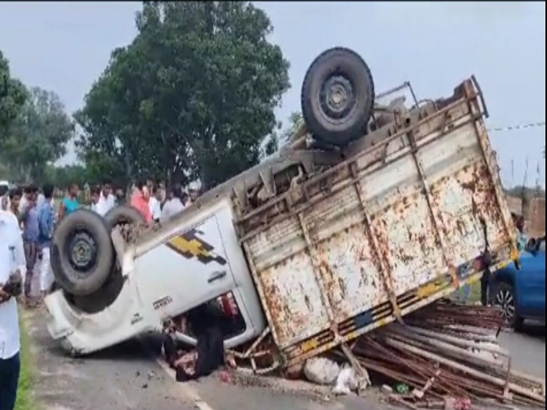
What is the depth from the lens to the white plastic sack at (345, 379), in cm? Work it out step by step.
Edges: (346, 363), (346, 394)
True span across the view ≈ 22.6 cm
Span in the image = 394 - 363 = 31 px
Focal length ≈ 930 px
Distance from the camera = focal length · true span / span in the image = 930 · 22.6 / 31 = 678.0 cm
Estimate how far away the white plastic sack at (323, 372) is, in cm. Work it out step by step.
Edges: (303, 370), (340, 370)
True span across the view ≈ 27.9 cm
Span in the image = 340 - 303 = 37 px
Distance from the camera = focal length · true span / span in the image = 930 · 27.9 / 37 = 701.3 cm
